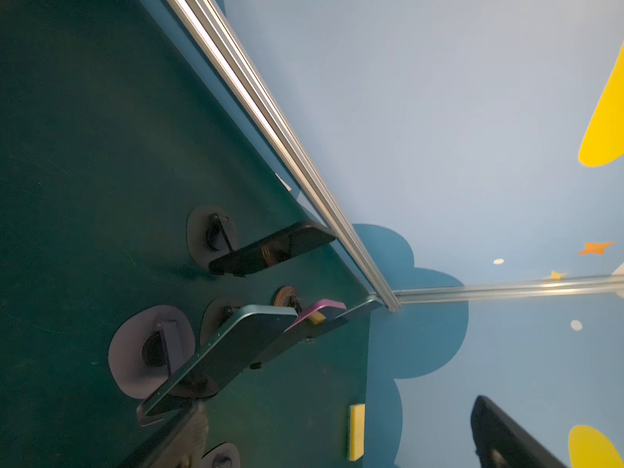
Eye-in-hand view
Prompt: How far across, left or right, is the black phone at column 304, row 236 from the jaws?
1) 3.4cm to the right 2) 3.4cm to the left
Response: 2) 3.4cm to the left

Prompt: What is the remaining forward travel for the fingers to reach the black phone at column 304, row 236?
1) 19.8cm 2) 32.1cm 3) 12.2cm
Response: 1) 19.8cm

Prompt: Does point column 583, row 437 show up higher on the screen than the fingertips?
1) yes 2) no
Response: 2) no

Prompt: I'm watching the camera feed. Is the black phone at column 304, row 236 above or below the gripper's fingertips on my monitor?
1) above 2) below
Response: 1) above

